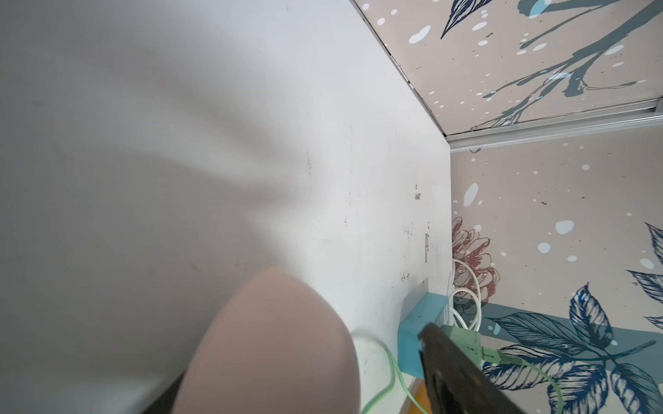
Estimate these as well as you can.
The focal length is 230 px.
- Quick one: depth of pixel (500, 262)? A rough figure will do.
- ~25 inches
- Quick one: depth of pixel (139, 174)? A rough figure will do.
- ~3 inches
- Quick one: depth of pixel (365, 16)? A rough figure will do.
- ~10 inches
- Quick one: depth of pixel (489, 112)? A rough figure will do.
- ~21 inches
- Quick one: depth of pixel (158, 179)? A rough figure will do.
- ~3 inches
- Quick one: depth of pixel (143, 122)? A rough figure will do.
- ~3 inches
